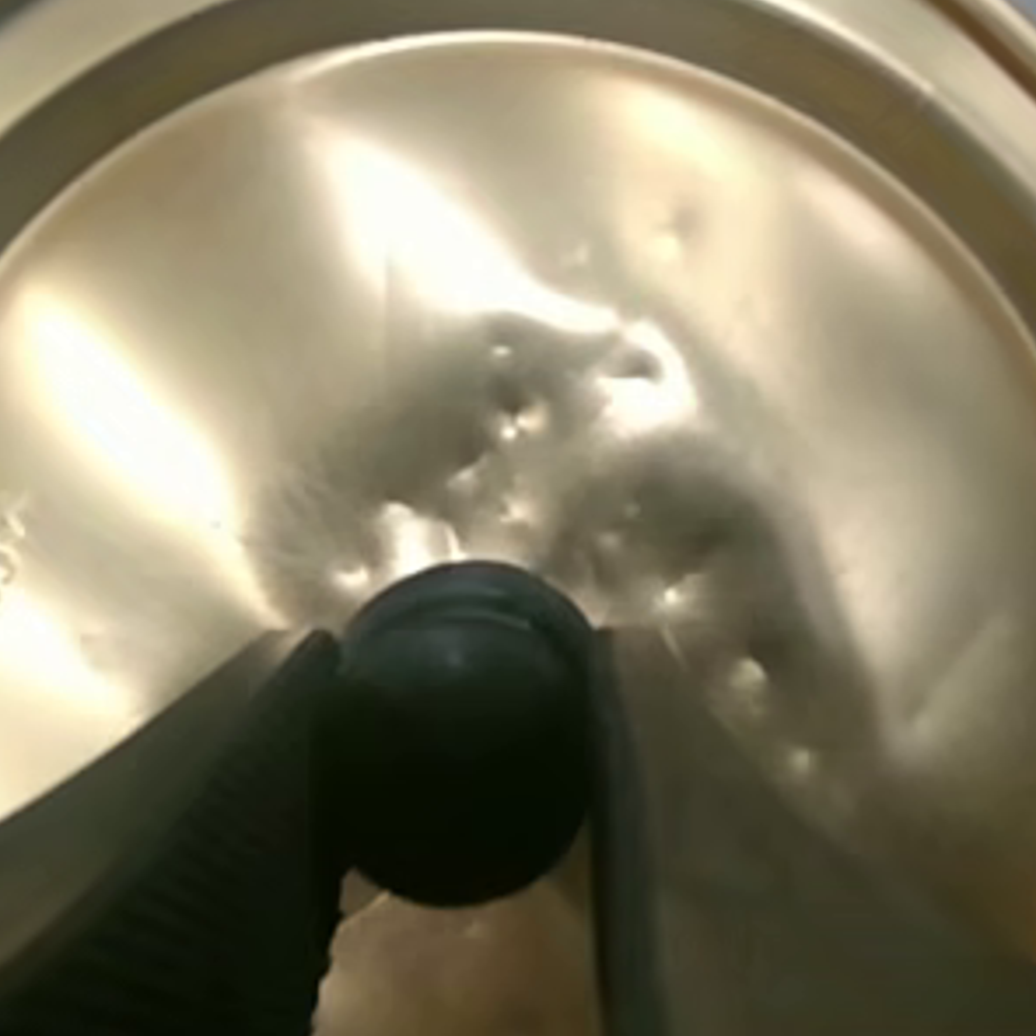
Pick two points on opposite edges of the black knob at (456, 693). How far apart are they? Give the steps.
Actual size ~ 3.0 cm
Edges: (456, 565), (456, 904)
Apparent size = 904 - 565 = 339 px
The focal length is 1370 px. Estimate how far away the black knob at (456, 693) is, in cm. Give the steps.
Depth = focal length * actual size / apparent size = 1370 * 3.0 / 339 = 12.1 cm
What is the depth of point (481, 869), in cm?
11.9
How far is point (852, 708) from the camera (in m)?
0.144
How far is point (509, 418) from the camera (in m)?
0.146
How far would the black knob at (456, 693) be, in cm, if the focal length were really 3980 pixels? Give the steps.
Depth = focal length * actual size / apparent size = 3980 * 3.0 / 339 = 35.2 cm
